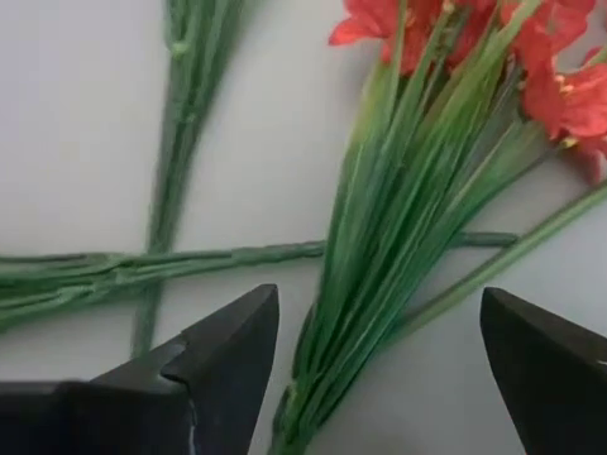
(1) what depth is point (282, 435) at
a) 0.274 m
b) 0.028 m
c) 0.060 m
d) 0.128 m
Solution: d) 0.128 m
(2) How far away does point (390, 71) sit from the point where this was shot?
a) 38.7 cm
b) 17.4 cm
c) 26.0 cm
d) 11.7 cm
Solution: d) 11.7 cm
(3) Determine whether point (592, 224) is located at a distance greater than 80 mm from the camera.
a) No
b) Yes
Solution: b) Yes
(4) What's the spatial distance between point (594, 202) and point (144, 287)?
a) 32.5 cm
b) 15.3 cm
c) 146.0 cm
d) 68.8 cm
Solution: b) 15.3 cm
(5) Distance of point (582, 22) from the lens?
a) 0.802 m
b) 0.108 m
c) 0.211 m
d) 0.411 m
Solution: b) 0.108 m
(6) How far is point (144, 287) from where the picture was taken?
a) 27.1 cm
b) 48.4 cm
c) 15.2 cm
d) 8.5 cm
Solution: c) 15.2 cm
